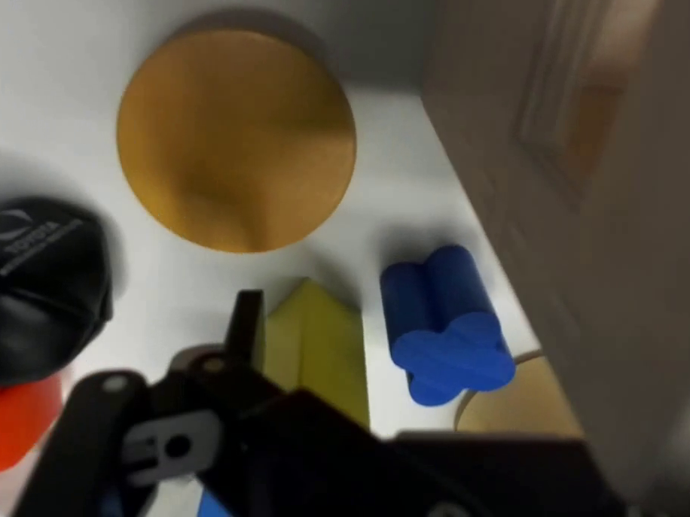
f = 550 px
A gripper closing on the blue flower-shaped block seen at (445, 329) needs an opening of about 35 millimeters.
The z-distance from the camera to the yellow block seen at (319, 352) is 179 millimeters.
